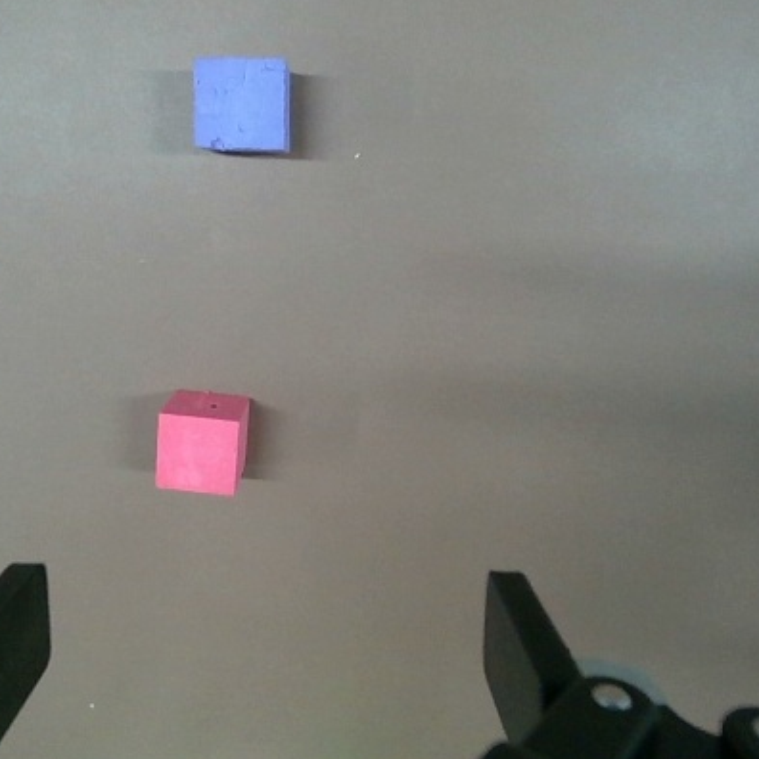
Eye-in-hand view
**Homework: in the wrist camera image, how far above or below the gripper axis is the block at x=242, y=94? I need it in centimeters. Format: JSON Count up as positive.**
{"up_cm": 19.1}

**how much to nudge the hand left or right for the block at x=242, y=94
I need it in centimeters. Format: JSON Positive means right.**
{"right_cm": -3.9}

**How far to go forward till I'm level with the block at x=242, y=94? I need it in centimeters. Format: JSON**
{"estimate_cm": 34.9}

